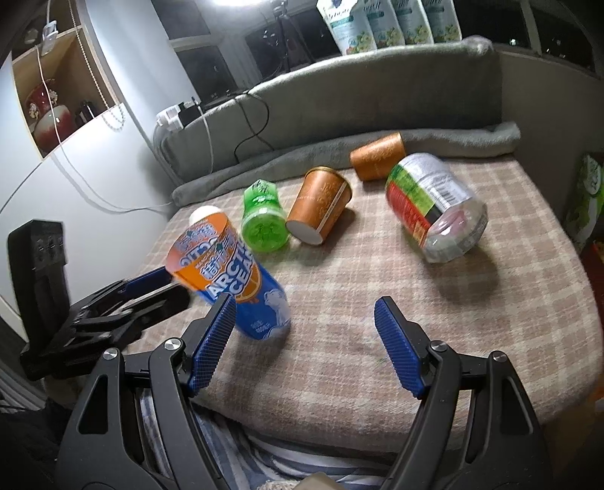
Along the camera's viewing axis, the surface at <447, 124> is 325 mm out.
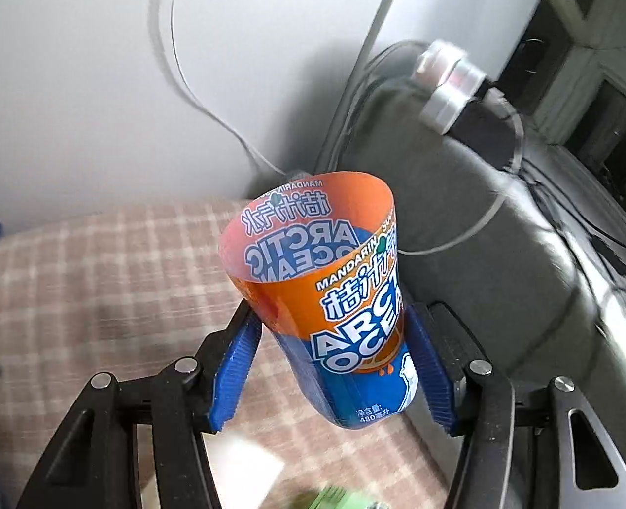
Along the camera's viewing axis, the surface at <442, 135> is 226 mm out.
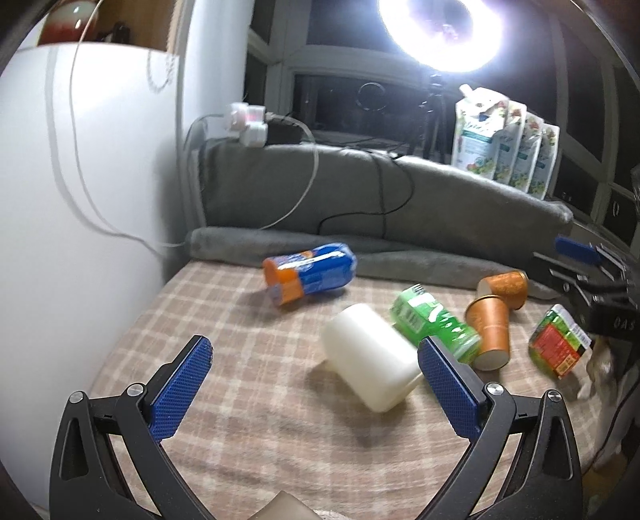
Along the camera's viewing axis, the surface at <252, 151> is 365 mm out.
